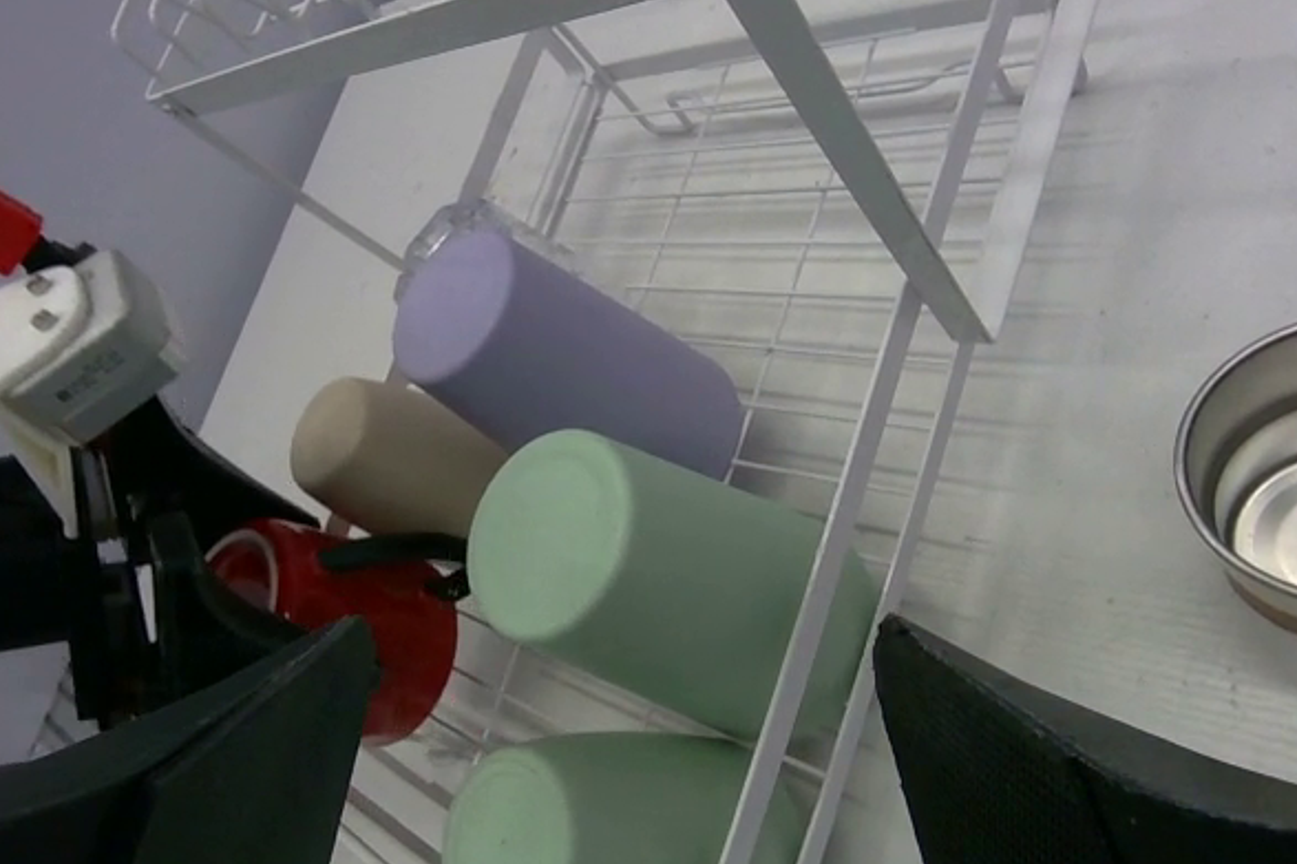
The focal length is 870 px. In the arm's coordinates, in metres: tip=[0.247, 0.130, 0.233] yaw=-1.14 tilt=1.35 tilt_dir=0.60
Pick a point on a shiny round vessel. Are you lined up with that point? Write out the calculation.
Shiny round vessel: pixel (1251, 471)
Spot straight below the gripper: (997, 745)
Error right in the picture ~ 0.097 m
Error up in the picture ~ 0.073 m
Picture right, in the arm's axes = (cos(yaw), sin(yaw)) = (cos(-1.14), sin(-1.14)) = (0.418, -0.909)
Picture up, in the arm's axes = (-sin(yaw), cos(yaw)) = (0.909, 0.418)
Move = error right * picture right + error up * picture up = 0.097 * (0.418, -0.909) + 0.073 * (0.909, 0.418) = (0.107, -0.058) m
Goal = tip + move = (0.247, 0.130) + (0.107, -0.058) = (0.354, 0.072) m
Distance to move = sqrt(0.107**2 + (-0.058)**2) = 0.122 m
Lined up (within 0.02 m)? 0.122 >= 0.02, so no
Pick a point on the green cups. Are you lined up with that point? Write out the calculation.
Green cups: pixel (655, 571)
Spot straight below the gripper: (997, 745)
Error right in the picture ~ -0.036 m
Error up in the picture ~ 0.031 m
Picture right, in the arm's axes = (cos(yaw), sin(yaw)) = (cos(-1.14), sin(-1.14)) = (0.418, -0.909)
Picture up, in the arm's axes = (-sin(yaw), cos(yaw)) = (0.909, 0.418)
Move = error right * picture right + error up * picture up = -0.036 * (0.418, -0.909) + 0.031 * (0.909, 0.418) = (0.013, 0.046) m
Goal = tip + move = (0.247, 0.130) + (0.013, 0.046) = (0.260, 0.176) m
Distance to move = sqrt(0.013**2 + 0.046**2) = 0.048 m
Lined up (within 0.02 m)? 0.048 >= 0.02, so no
